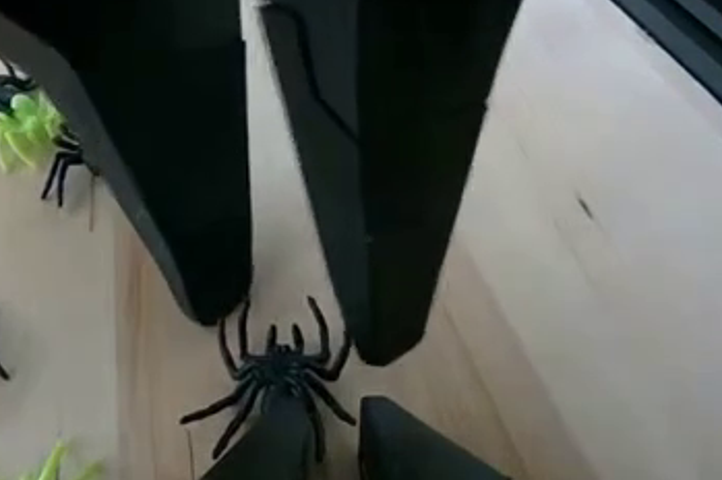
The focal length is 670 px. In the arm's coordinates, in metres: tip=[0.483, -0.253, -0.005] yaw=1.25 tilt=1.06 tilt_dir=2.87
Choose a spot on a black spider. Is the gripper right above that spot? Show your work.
Black spider: at (278, 373)
Spot straight below the gripper: (335, 438)
Offset right in the image ≈ -0.009 m
Offset up in the image ≈ 0.013 m
Image right, in the arm's axes = (cos(yaw), sin(yaw)) = (cos(1.25), sin(1.25)) = (0.315, 0.949)
Image up, in the arm's axes = (-sin(yaw), cos(yaw)) = (-0.949, 0.315)
Move = offset right × image right + offset up × image up = -0.009 × (0.315, 0.949) + 0.013 × (-0.949, 0.315) = (-0.015, -0.004) m
Target = tip + move = (0.483, -0.253) + (-0.015, -0.004) = (0.468, -0.257) m
Distance to move = √((-0.015)² + (-0.004)²) = 0.016 m
Lined up (within 0.02 m)? 0.016 < 0.02, so yes
